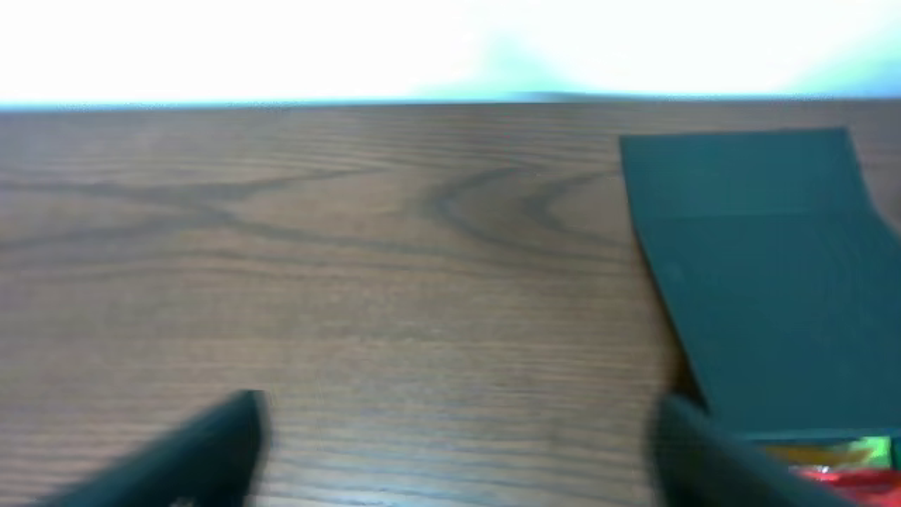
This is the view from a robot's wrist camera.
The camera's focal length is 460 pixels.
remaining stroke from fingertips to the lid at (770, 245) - 25.1 centimeters
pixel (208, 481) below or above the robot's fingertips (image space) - below
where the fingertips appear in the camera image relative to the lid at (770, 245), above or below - below
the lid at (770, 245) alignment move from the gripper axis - right by 24.6 centimeters / down by 7.7 centimeters
